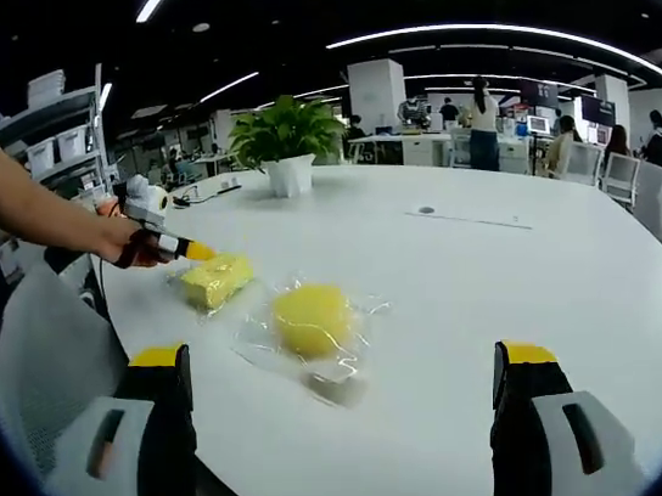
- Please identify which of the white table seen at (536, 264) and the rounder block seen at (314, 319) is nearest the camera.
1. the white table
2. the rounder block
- 2. the rounder block
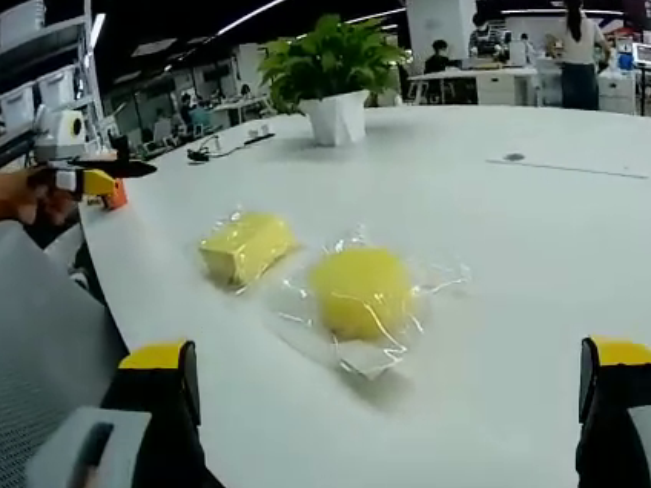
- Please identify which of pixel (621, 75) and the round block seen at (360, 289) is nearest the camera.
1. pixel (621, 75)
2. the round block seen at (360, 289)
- 2. the round block seen at (360, 289)
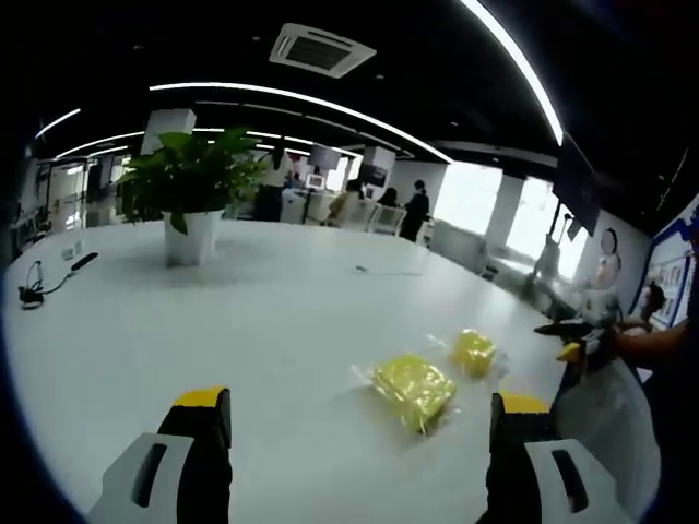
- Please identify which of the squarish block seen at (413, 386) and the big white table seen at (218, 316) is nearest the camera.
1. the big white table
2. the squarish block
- 2. the squarish block
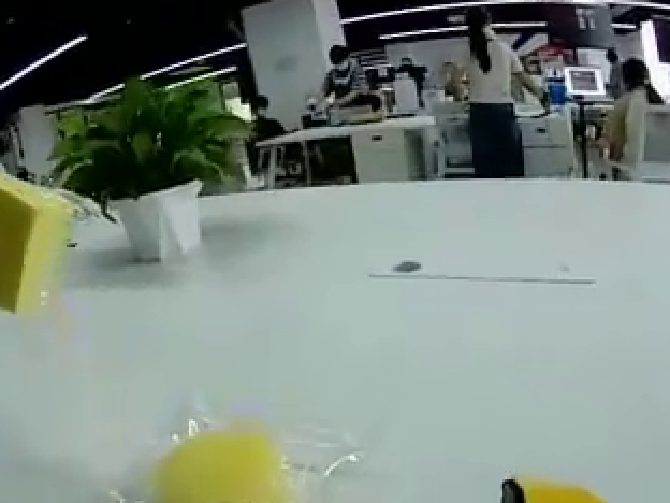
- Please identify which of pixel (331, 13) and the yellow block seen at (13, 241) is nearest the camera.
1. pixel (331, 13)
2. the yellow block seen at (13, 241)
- 2. the yellow block seen at (13, 241)
